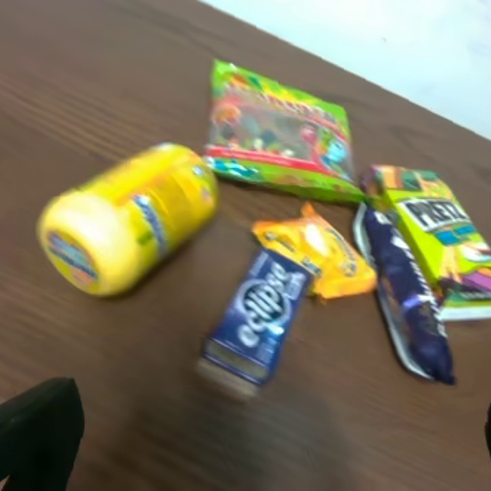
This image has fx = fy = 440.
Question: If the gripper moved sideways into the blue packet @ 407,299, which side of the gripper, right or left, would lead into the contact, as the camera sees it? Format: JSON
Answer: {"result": "right"}

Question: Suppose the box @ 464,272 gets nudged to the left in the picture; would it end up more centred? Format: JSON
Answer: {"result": "yes"}

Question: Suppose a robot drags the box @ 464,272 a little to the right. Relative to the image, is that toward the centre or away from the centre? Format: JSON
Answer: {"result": "away from the centre"}

